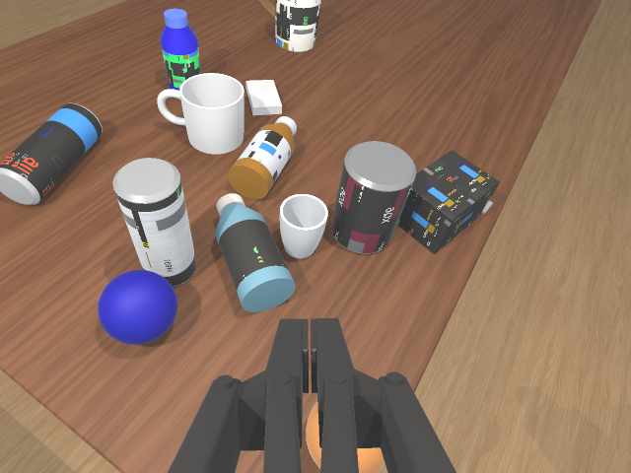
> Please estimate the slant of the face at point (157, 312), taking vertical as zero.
around 34°
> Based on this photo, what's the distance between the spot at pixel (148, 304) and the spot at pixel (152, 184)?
around 4 inches
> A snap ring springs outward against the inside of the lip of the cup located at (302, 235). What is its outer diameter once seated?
around 2 inches
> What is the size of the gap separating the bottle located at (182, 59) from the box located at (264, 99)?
around 3 inches
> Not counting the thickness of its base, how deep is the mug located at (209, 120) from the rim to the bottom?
around 3 inches
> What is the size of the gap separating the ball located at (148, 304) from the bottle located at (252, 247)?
around 2 inches
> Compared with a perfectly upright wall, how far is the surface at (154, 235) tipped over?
around 0°
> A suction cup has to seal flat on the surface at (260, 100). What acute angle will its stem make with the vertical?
around 0°
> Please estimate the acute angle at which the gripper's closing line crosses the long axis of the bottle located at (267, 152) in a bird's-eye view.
around 69°
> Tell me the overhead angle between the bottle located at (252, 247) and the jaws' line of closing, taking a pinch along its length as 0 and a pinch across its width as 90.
around 67°
